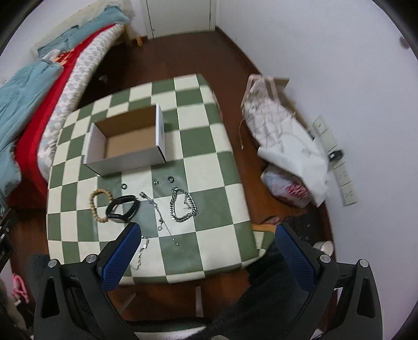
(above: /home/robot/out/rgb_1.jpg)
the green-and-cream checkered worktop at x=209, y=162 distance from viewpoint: 358 millimetres
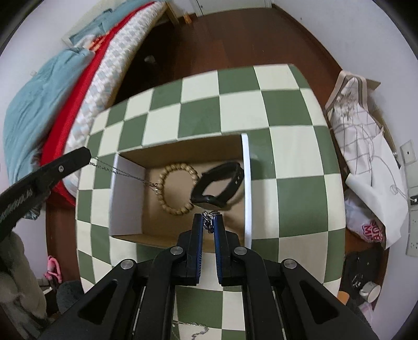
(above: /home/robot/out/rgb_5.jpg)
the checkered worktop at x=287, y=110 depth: 226 millimetres
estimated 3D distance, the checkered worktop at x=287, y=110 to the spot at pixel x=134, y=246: 350 millimetres
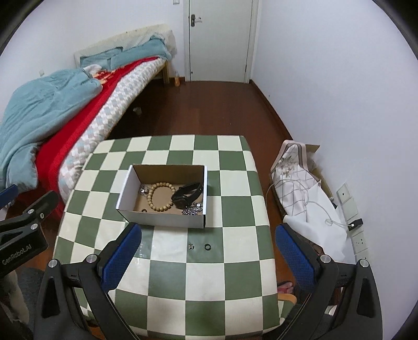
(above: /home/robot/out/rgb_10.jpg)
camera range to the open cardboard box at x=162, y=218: 304 millimetres
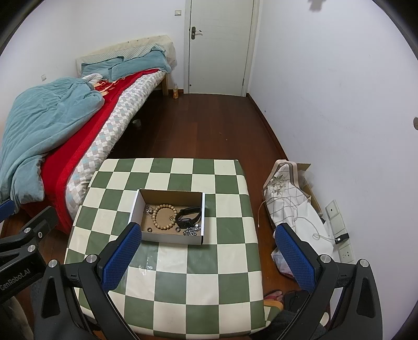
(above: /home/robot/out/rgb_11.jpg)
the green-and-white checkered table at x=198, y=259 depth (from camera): 370 millimetres
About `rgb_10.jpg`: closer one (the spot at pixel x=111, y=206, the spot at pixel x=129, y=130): The spot at pixel x=111, y=206
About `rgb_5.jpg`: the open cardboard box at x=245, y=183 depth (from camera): 149 millimetres
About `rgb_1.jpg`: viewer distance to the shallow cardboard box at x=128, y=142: 372 millimetres
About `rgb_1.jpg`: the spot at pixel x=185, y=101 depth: 423 millimetres
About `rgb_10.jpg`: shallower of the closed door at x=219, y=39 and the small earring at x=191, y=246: The small earring
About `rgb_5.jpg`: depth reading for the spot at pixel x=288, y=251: 182 millimetres
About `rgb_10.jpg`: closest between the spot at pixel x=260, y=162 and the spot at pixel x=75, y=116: The spot at pixel x=75, y=116
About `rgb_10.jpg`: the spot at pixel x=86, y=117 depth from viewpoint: 575 millimetres
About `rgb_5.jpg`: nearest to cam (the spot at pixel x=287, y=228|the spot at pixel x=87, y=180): The spot at pixel x=287, y=228
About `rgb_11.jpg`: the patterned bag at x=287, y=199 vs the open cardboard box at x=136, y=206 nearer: The open cardboard box
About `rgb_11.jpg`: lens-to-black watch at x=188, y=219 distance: 404 millimetres
